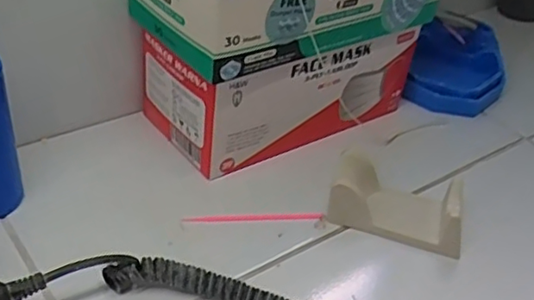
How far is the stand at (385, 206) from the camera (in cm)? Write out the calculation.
Opposite edges: (330, 189), (461, 221)
Real size ≈ 9.3 cm
Size in pixels = √((461 − 330)² + (221 − 189)²) = 135 px
Focal length ≈ 610 px
Depth = focal length × real size ÷ size in pixels = 610 × 9.3 ÷ 135 = 42.0 cm
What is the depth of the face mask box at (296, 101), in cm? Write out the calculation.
Opposite edges: (143, 105), (399, 101)
Real size ≈ 20.4 cm
Size in pixels = √((399 − 143)² + (105 − 101)²) = 256 px
Depth = focal length × real size ÷ size in pixels = 610 × 20.4 ÷ 256 = 48.6 cm
